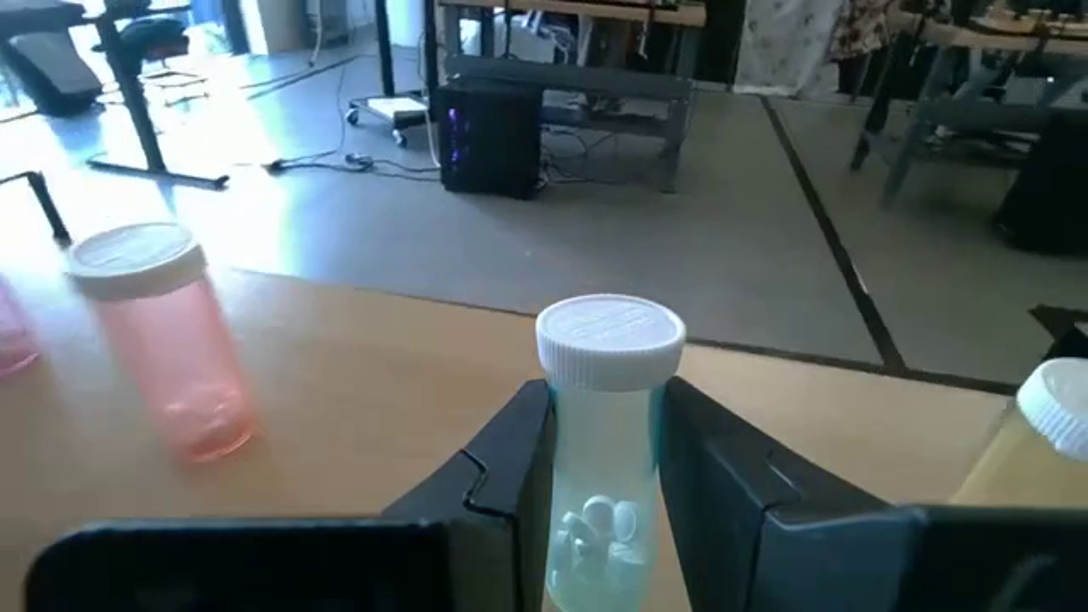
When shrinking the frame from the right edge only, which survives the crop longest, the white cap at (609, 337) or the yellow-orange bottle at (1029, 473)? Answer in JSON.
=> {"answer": "the white cap"}
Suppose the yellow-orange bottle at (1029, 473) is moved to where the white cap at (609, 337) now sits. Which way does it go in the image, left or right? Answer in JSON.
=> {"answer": "left"}
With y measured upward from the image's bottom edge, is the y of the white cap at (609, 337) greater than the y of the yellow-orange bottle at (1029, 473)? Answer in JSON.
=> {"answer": "yes"}
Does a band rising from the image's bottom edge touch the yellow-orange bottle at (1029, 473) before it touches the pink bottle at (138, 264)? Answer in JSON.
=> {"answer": "yes"}
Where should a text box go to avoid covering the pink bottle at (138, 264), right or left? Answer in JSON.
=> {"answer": "right"}
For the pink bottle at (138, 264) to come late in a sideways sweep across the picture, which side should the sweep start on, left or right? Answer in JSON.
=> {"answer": "right"}
